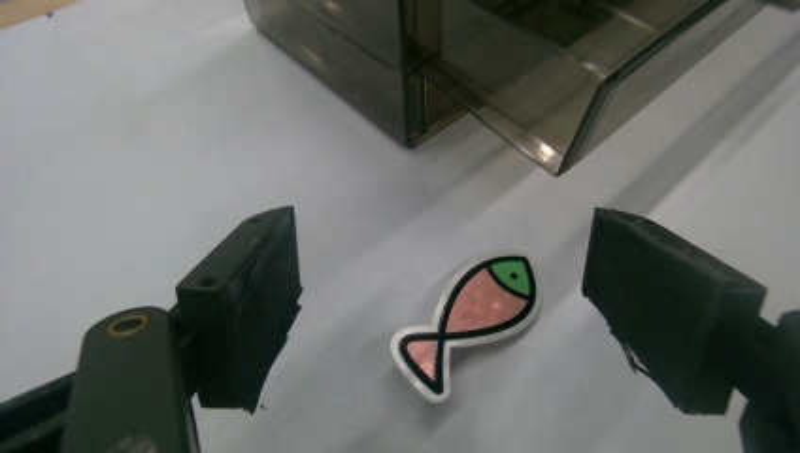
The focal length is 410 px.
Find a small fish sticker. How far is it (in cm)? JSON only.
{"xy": [487, 306], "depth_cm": 11.8}
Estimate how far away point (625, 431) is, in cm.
10.4
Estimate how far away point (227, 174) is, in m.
0.165
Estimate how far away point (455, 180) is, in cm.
15.6
